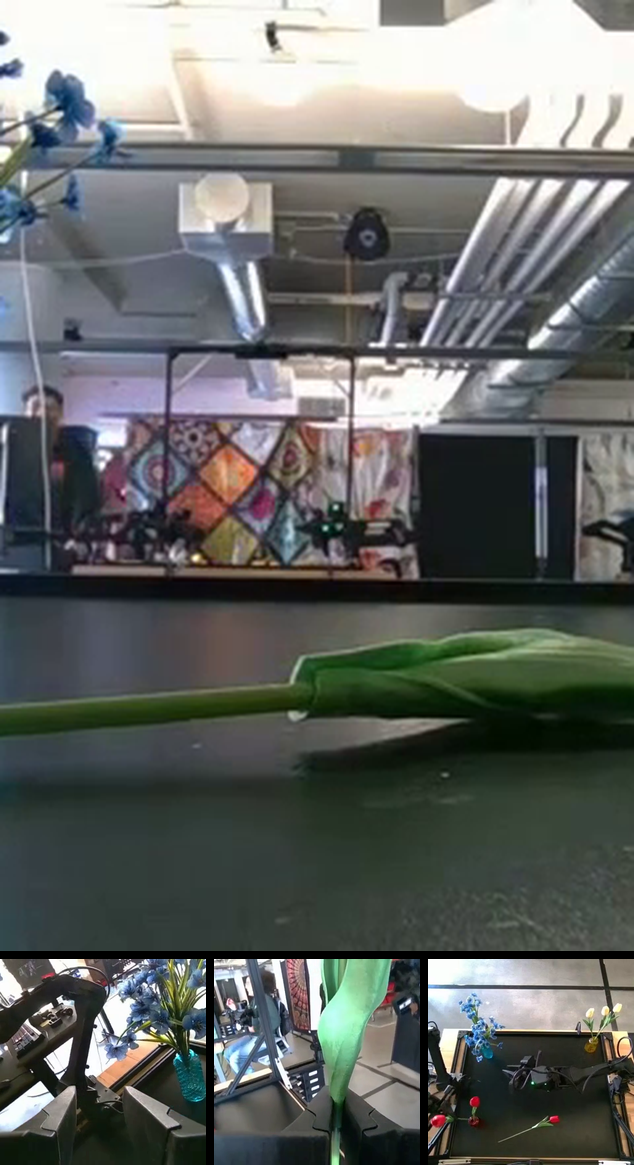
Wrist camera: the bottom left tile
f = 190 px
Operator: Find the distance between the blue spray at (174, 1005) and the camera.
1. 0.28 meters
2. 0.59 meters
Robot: 1
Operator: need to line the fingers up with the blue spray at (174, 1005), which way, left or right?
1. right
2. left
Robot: 1
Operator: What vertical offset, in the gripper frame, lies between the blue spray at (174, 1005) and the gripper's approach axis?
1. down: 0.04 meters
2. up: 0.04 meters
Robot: 2
